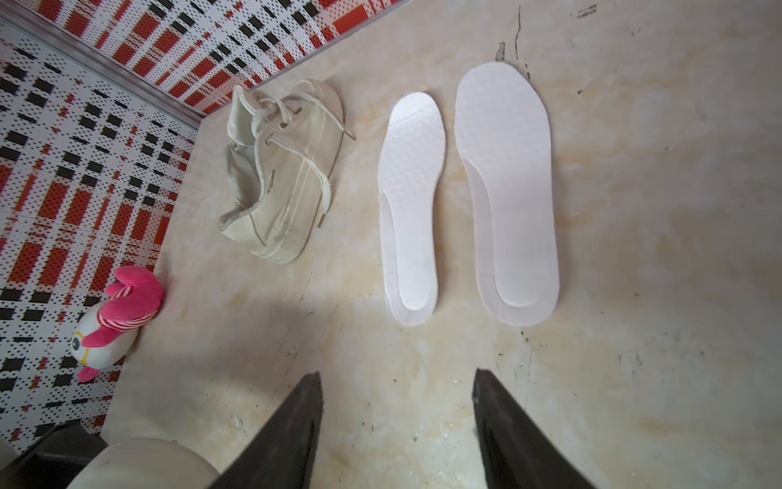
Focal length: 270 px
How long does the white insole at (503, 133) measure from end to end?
The longest side of the white insole at (503, 133) is approximately 0.24 m.

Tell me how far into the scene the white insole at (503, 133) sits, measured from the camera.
The estimated depth of the white insole at (503, 133) from the camera is 0.26 m.

